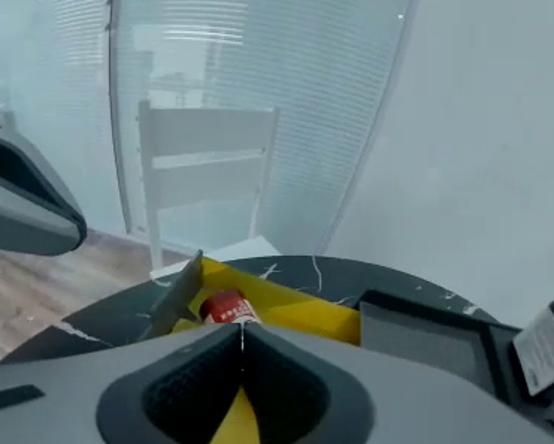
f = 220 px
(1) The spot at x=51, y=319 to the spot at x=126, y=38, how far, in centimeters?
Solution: approximately 122.1 centimeters
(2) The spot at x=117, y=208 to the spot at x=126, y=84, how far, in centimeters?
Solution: approximately 65.9 centimeters
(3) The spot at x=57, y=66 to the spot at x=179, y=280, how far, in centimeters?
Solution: approximately 123.7 centimeters
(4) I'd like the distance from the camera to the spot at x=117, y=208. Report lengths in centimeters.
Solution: approximately 104.7 centimeters
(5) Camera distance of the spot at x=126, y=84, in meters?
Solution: approximately 0.704 meters
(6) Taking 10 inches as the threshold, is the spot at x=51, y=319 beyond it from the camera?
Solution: yes
